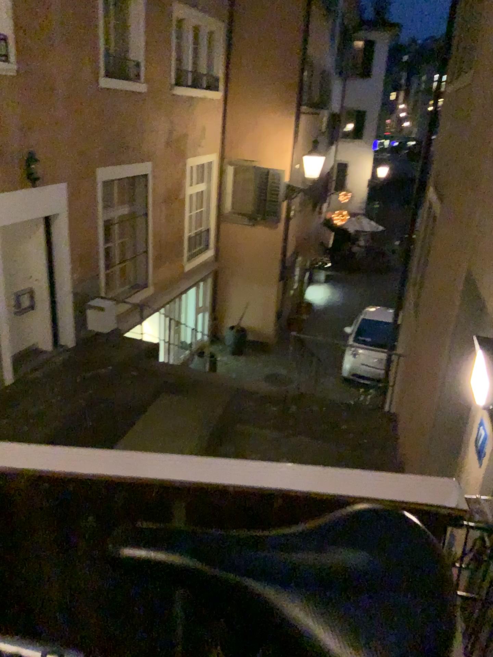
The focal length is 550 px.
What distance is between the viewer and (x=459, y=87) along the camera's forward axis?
4.20 metres

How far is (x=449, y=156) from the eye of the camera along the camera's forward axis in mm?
4195

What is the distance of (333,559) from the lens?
42 cm

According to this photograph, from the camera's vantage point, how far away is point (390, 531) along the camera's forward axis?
17.1 inches

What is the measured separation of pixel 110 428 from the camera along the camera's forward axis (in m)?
4.55

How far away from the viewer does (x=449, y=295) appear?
369 centimetres

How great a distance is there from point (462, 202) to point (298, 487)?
3.46 meters

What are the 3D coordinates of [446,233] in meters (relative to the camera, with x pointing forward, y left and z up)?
(4.00, -1.47, 0.64)

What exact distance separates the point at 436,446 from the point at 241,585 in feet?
12.5

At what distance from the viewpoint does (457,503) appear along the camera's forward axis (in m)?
0.71

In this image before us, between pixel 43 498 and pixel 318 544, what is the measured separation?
1.59 ft

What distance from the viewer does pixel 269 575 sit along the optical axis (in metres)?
0.41

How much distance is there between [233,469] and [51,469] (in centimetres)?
24

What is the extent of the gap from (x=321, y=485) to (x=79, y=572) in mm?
419

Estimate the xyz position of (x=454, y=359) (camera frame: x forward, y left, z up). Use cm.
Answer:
(364, -139, -25)

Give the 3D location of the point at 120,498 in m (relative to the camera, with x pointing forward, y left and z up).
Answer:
(0.71, 0.16, -0.23)

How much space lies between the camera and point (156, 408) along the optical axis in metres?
4.95
